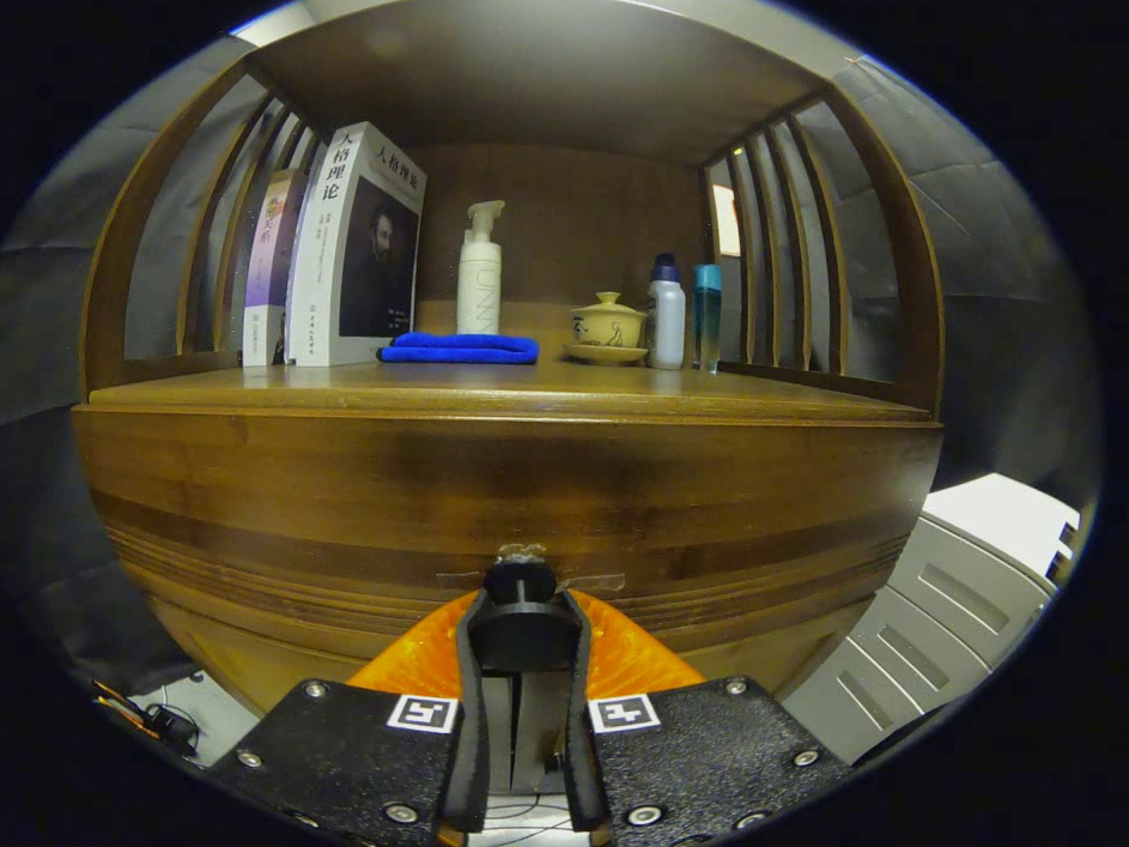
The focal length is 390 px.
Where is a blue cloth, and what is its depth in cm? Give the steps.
Pixel: (414, 348)
Opposite edges: (387, 346), (538, 349)
Apparent span = √((538 - 387)² + (349 - 346)²) = 151 px
Actual span ≈ 13.5 cm
Distance from the camera = focal length × actual span / apparent span = 390 × 13.5 / 151 = 34.9 cm
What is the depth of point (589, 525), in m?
0.14
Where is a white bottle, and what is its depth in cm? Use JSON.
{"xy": [479, 290], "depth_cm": 35.6}
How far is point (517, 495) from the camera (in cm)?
13.9
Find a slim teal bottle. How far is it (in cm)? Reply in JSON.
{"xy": [708, 272], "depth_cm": 36.8}
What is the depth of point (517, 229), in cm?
44.0
